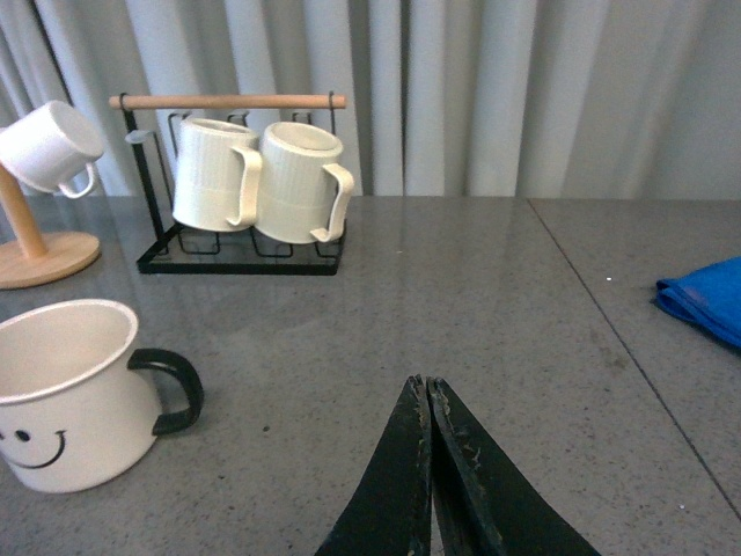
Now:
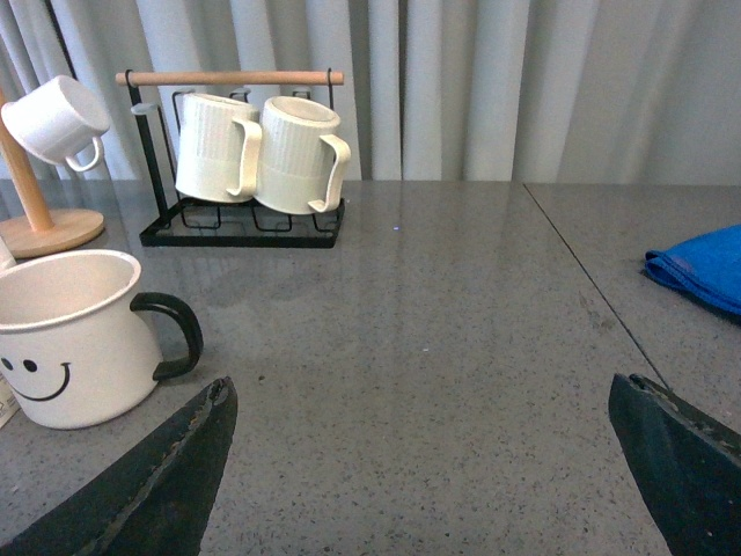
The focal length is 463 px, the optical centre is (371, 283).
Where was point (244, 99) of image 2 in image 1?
[243, 121]
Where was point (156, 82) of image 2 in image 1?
[152, 106]
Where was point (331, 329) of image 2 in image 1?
[337, 371]
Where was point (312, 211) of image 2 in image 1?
[314, 240]
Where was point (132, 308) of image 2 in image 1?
[129, 367]
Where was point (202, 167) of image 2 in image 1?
[200, 197]
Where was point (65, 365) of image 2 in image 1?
[60, 433]
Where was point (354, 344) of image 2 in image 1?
[361, 388]
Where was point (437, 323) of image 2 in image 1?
[445, 363]
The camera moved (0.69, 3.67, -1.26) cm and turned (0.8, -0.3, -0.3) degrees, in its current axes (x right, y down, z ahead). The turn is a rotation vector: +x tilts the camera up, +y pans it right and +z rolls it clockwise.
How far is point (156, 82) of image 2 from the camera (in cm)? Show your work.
Match in image 1: (152, 106)
Lens distortion: small
Without the rotation = (152, 106) rotated by (-0.8, 0.3, 0.3) degrees = (157, 113)
Disparity in y = 113 - 82 = 31 px
Pixels from centre = 113 - 283 = -170 px
Depth = (focal length * move down - pixels from centre * move ahead) / disparity = (463 * 3.67 - (-170) * (-1.26)) / 31 = (1699.21 - 214.2) / 31 = 1485.01 / 31 = 47.9 cm
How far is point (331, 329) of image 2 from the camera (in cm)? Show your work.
Match in image 1: (337, 371)
Lens distortion: small
Without the rotation = (337, 371) rotated by (-0.8, 0.3, 0.3) degrees = (339, 378)
Disparity in y = 378 - 329 = 49 px
Pixels from centre = 378 - 283 = 95 px
Depth = (focal length * move down - pixels from centre * move ahead) / disparity = (463 * 3.67 - 95 * (-1.26)) / 49 = (1699.21 - (-119.7)) / 49 = 1818.91 / 49 = 37.1 cm
